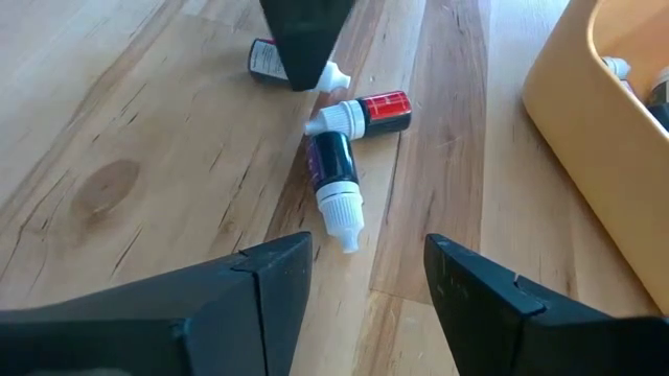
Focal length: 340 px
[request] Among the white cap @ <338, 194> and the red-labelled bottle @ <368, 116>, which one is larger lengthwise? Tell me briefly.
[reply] I think the red-labelled bottle.
